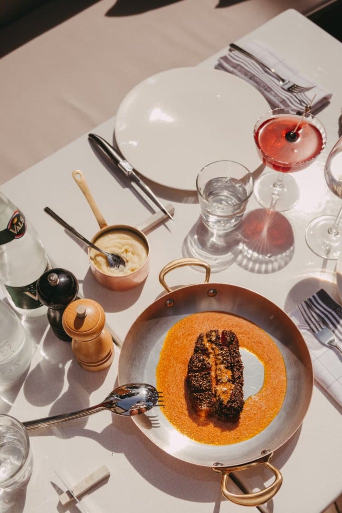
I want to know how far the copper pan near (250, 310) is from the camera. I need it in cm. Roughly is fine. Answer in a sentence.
I'd say 96 cm.
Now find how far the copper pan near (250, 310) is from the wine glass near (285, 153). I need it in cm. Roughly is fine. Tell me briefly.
About 23 cm.
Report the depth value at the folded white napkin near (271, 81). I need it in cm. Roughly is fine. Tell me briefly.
Somewhere near 118 cm.
